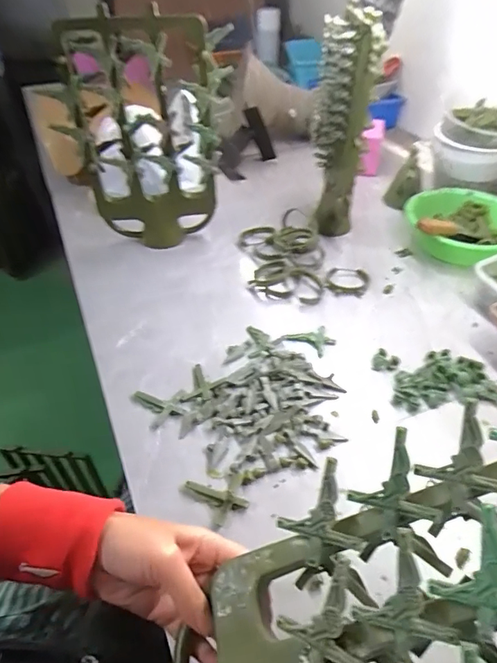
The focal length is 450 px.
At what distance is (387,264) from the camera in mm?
768

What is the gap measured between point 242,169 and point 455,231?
508 mm

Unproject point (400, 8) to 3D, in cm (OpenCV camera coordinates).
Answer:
(31.3, -66.2, 94.8)

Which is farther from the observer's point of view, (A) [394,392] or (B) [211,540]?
(A) [394,392]

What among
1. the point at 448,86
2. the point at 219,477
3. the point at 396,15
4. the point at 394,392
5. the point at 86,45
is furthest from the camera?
the point at 448,86

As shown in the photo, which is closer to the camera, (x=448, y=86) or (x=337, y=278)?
(x=337, y=278)

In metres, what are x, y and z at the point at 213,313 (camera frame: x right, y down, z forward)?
(-0.053, -0.027, 0.686)

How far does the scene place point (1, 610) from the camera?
20.18 inches

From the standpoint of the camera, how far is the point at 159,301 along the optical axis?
28.47 inches

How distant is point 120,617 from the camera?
1.656 feet

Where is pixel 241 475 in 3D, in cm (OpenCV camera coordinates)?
(-0.7, 15.5, 48.0)

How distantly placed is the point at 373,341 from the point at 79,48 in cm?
58.9

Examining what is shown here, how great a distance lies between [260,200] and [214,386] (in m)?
0.64

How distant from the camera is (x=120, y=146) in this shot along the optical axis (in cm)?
76.7

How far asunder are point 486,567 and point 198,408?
36.9 cm

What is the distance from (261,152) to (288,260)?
1.609 ft

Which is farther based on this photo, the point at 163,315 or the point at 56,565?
the point at 163,315

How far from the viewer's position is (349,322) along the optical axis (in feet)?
2.18

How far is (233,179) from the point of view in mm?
1055

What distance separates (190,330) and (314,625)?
1.477ft

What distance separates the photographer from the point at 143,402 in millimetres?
563

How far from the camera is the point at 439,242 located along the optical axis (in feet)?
2.43

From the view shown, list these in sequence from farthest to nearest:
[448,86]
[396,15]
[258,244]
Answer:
[448,86]
[396,15]
[258,244]
